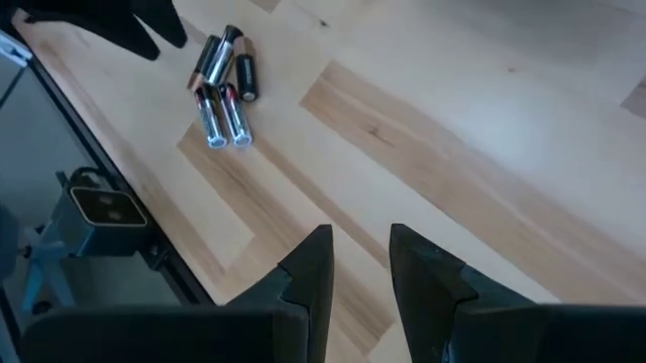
Prompt: What distance lies between the copper-topped dark battery at (243, 45) and the tips of the gripper?
A. 643 mm
B. 198 mm
C. 357 mm
Response: B

Prompt: Lateral shift needed to align the end effector with the silver battery at (229, 101)?
A. right 81 mm
B. left 81 mm
Response: B

Prompt: Determine the vertical component, in the gripper camera image, of the silver battery at (229, 101)'s offset from the gripper's pointing line.
A. down 29 mm
B. up 29 mm
Response: B

Prompt: Tell me the distance from the camera to the silver battery at (229, 101).
A. 239 mm
B. 150 mm
Response: A

